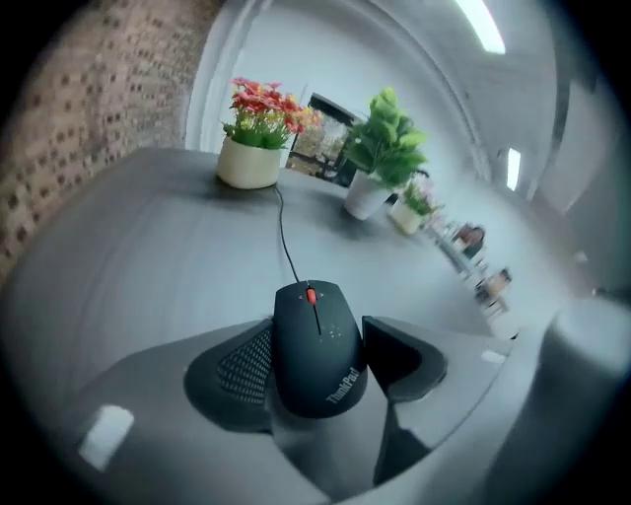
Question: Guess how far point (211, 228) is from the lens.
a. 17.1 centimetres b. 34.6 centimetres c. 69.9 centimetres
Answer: a

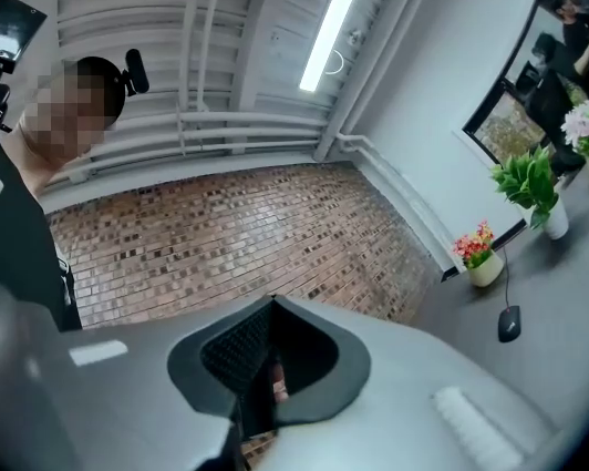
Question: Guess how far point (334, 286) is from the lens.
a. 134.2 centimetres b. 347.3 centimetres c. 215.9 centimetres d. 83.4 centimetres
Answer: a

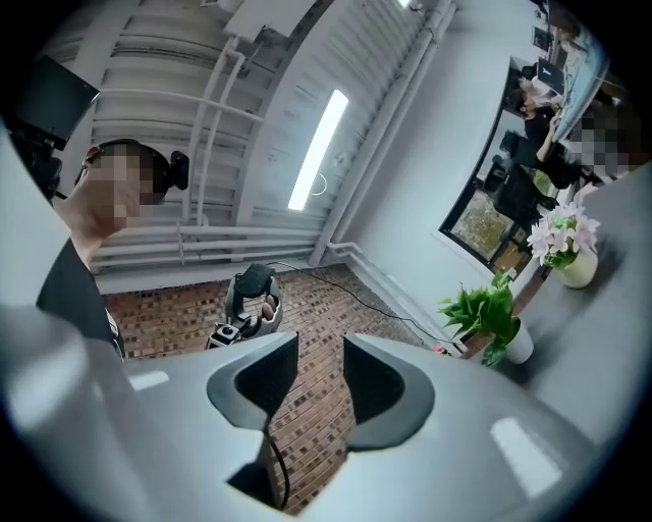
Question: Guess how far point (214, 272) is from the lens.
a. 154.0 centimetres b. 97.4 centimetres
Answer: a

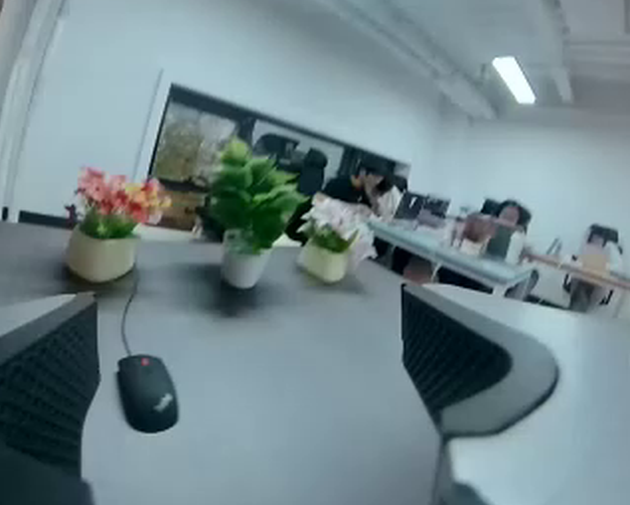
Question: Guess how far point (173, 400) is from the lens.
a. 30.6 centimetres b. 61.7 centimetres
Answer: a

